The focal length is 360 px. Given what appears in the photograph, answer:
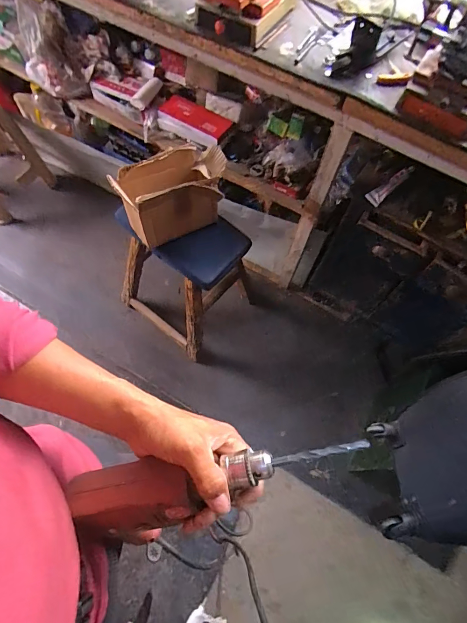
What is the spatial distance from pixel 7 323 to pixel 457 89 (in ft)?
2.56

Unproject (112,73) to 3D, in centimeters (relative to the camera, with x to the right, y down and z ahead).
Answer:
(-37.3, -73.4, 110.1)

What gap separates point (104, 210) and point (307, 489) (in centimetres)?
119.8

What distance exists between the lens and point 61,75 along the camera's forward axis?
110.3 centimetres

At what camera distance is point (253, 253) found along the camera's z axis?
4.141 ft

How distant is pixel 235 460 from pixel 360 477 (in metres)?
0.93

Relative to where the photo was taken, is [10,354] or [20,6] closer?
[10,354]

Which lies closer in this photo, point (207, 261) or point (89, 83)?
point (207, 261)

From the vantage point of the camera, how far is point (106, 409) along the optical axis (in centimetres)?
32.9

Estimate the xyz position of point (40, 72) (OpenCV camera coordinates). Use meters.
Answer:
(-0.607, -0.754, 1.126)

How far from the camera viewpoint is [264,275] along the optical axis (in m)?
1.32

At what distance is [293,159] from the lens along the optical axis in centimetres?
100.4

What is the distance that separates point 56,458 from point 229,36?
865 mm

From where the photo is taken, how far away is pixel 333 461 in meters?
1.11

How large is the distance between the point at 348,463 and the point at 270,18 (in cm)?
117.1

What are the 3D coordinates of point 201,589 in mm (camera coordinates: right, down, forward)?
(-89, 788, 1012)

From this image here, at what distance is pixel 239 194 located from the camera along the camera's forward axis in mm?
1117

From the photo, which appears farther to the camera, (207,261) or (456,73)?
(207,261)

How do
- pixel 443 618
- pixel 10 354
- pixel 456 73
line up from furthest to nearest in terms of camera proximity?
pixel 443 618 > pixel 456 73 > pixel 10 354

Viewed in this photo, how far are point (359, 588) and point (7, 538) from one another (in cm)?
114.2

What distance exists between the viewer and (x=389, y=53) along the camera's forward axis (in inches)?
28.24

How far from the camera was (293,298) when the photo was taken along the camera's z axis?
1320 mm

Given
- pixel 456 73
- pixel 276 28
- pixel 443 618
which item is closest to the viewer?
pixel 456 73
